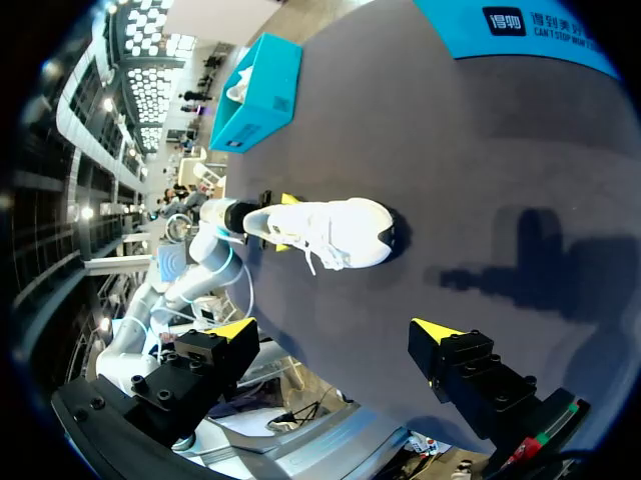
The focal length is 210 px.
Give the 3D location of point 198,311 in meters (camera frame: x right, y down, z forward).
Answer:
(-2.507, 1.213, 3.171)

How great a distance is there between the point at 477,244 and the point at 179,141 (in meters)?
8.81

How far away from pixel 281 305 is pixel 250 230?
24.3 cm

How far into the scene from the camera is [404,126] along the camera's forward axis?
267 millimetres

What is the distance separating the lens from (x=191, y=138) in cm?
586.2

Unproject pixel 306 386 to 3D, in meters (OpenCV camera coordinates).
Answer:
(-0.304, 1.547, 1.930)

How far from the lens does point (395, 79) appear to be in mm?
260

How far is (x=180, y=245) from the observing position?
260.7cm

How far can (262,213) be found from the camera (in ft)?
1.27

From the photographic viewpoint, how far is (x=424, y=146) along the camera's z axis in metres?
0.25

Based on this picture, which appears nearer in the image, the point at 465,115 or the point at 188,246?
the point at 465,115

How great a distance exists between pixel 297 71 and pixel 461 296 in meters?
0.66

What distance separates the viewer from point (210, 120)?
4.86 metres

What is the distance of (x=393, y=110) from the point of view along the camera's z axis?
0.28m

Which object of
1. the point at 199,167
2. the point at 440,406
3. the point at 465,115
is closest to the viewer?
the point at 465,115

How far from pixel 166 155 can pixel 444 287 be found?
29.178 ft

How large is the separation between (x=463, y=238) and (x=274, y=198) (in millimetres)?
459

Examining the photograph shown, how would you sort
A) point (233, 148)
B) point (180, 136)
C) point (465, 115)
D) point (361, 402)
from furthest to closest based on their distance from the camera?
1. point (180, 136)
2. point (233, 148)
3. point (361, 402)
4. point (465, 115)

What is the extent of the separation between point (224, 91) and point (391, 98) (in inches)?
28.73

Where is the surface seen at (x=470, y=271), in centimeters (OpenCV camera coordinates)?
(16.7, 3.2, 22.1)

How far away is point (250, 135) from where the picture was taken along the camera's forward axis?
54.5 cm

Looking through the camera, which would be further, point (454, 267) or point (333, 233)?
point (333, 233)

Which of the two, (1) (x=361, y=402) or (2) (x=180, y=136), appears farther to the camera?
(2) (x=180, y=136)
